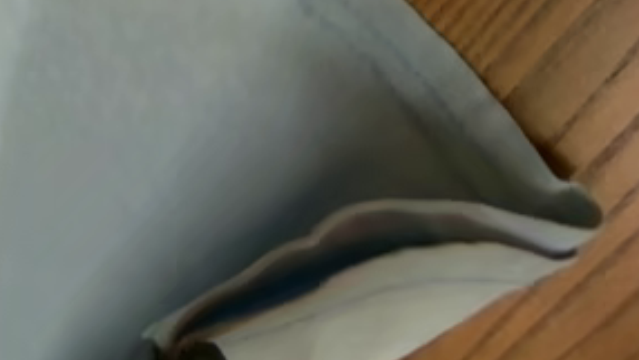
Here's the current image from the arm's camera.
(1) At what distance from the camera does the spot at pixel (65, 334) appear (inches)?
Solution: About 8.8 in.
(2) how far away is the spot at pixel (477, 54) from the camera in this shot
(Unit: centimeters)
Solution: About 16.5 cm.
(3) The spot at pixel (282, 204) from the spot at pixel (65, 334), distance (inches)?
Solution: About 3.5 in.
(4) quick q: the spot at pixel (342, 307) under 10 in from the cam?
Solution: Yep.
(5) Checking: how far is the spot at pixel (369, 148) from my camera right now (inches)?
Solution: About 7.0 in.
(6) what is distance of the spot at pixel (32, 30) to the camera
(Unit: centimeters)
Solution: About 17.0 cm.
